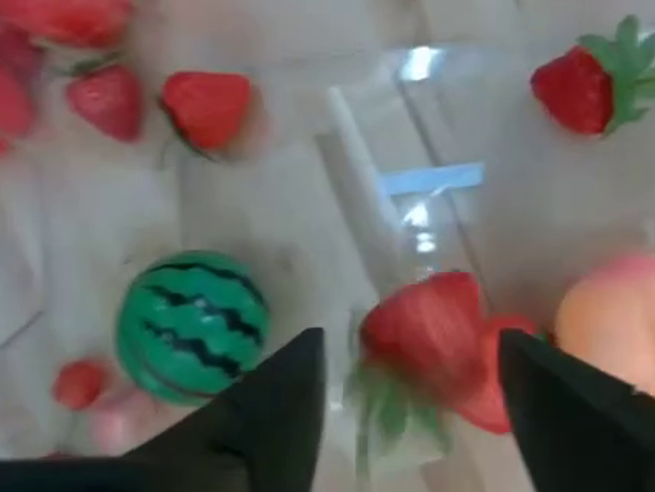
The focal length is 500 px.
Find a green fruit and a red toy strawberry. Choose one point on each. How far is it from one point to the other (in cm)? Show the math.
Green fruit: pixel (192, 320), depth: about 18.1 cm
Red toy strawberry: pixel (597, 86), depth: about 16.3 cm
Difference in the image plane: about 16.0 cm
Depth difference = 18.1 - 16.3 = 1.8 cm
Total distance = sqrt(difference in the image plane^2 + depth difference^2) = sqrt(16.0^2 + 1.8^2) = 16.1 cm
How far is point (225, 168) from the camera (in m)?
0.236
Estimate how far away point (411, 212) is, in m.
0.216
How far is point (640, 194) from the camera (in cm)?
19.4
